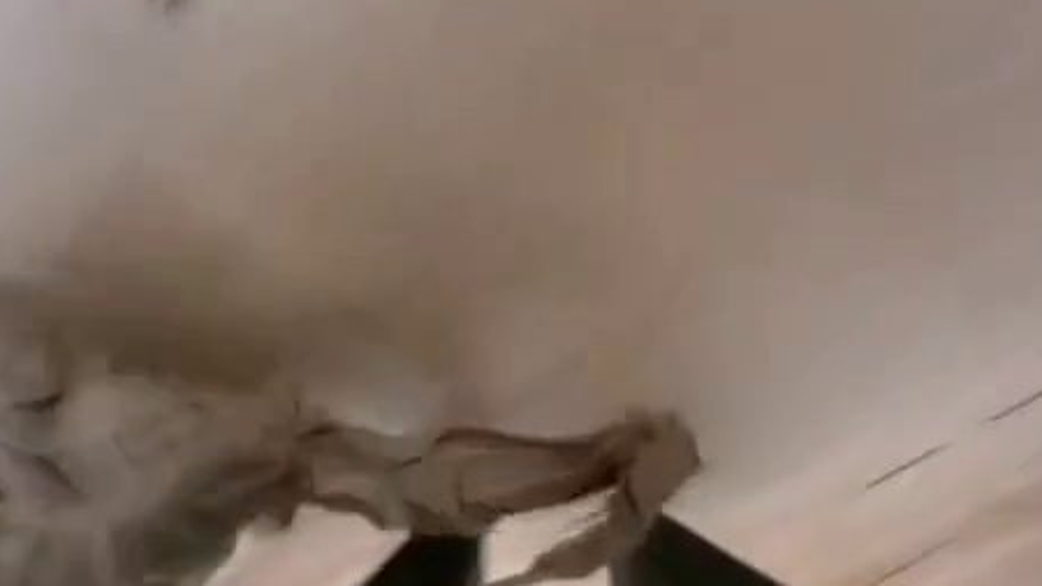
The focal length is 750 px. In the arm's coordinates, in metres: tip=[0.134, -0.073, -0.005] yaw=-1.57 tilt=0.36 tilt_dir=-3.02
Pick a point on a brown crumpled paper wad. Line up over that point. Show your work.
Brown crumpled paper wad: at (84, 485)
Spot straight below the gripper: (552, 530)
Offset right in the image ~ -0.060 m
Offset up in the image ~ 0.018 m
Image right, in the arm's axes = (cos(yaw), sin(yaw)) = (cos(-1.57), sin(-1.57)) = (0.001, -1.000)
Image up, in the arm's axes = (-sin(yaw), cos(yaw)) = (1.000, 0.001)
Move = offset right * image right + offset up * image up = -0.060 * (0.001, -1.000) + 0.018 * (1.000, 0.001) = (0.018, 0.060) m
Goal = tip + move = (0.134, -0.073) + (0.018, 0.060) = (0.152, -0.013) m
Distance to move = sqrt(0.018**2 + 0.060**2) = 0.063 m
Already lined up (within 0.02 m)? 0.063 >= 0.02, so no
